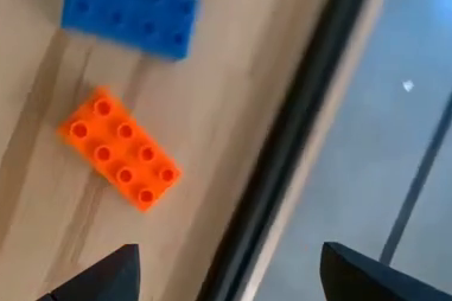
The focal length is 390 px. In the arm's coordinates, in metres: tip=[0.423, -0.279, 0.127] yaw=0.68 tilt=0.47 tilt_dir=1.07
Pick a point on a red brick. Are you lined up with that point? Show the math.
Red brick: at (121, 147)
Spot straight below the gripper: (130, 191)
Offset right in the image ≈ -0.004 m
Offset up in the image ≈ 0.024 m
Image right, in the arm's axes = (cos(yaw), sin(yaw)) = (cos(0.68), sin(0.68)) = (0.778, 0.629)
Image up, in the arm's axes = (-sin(yaw), cos(yaw)) = (-0.629, 0.778)
Move = offset right × image right + offset up × image up = -0.004 × (0.778, 0.629) + 0.024 × (-0.629, 0.778) = (-0.018, 0.016) m
New position = tip + move = (0.423, -0.279) + (-0.018, 0.016) = (0.405, -0.263) m
Distance to move = √((-0.018)² + 0.016²) = 0.024 m
Lined up (within 0.02 m)? 0.024 ≥ 0.02, so no
